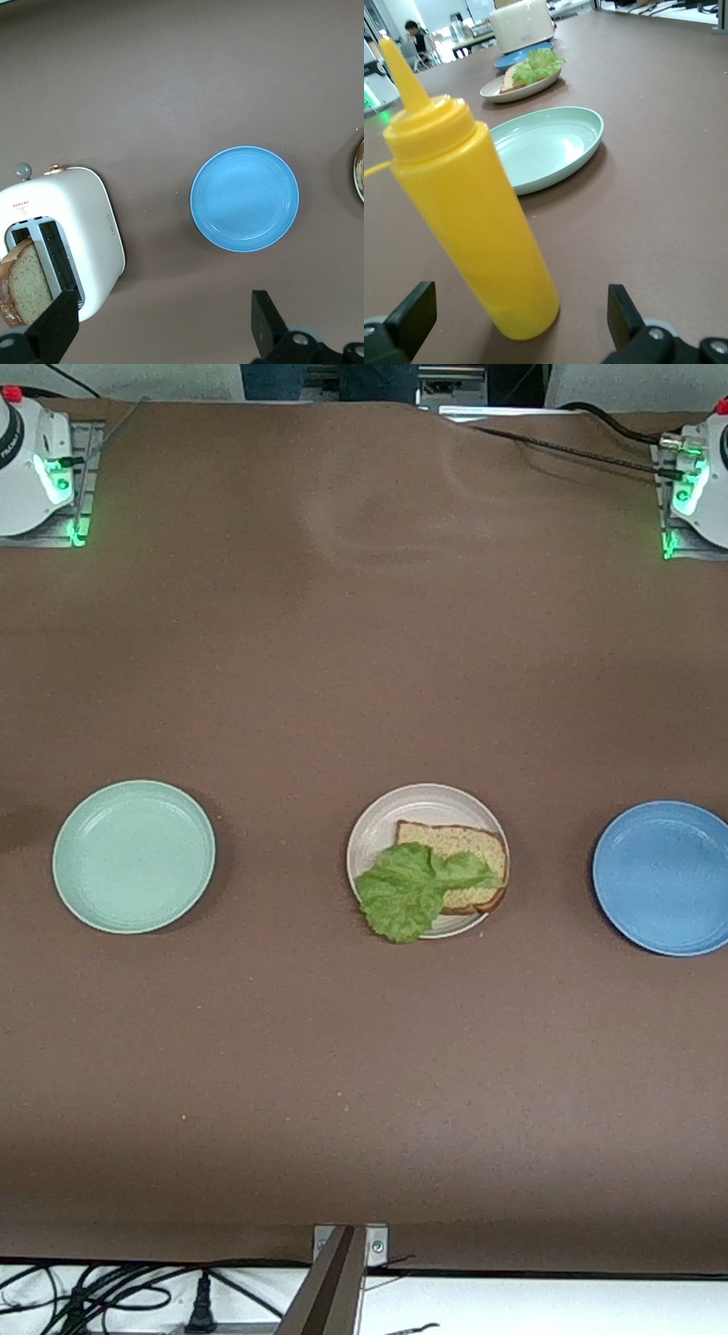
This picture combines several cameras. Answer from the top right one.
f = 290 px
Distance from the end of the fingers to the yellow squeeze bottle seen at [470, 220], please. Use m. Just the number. 0.059
